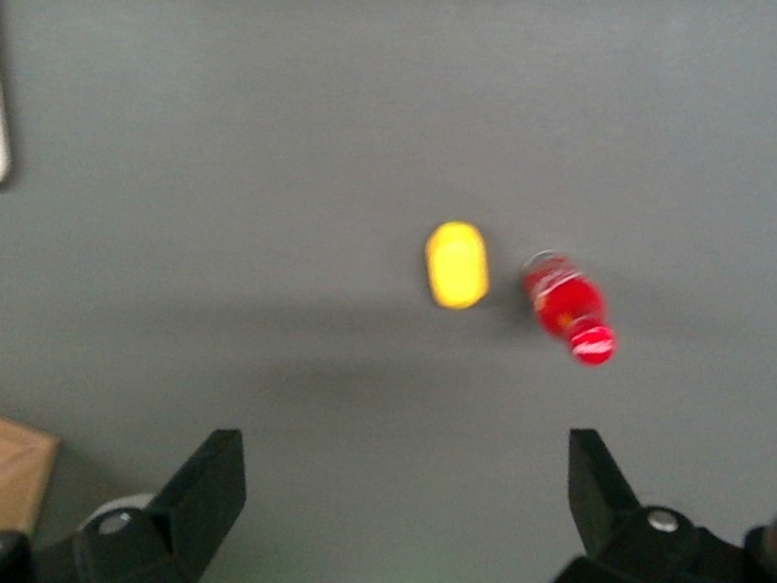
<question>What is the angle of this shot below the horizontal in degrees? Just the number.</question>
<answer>73</answer>
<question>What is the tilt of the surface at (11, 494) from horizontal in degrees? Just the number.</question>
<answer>83</answer>
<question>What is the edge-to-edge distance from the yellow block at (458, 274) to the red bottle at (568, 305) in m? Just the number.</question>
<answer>0.028</answer>
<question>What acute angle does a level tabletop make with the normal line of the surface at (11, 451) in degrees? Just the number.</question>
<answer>11</answer>
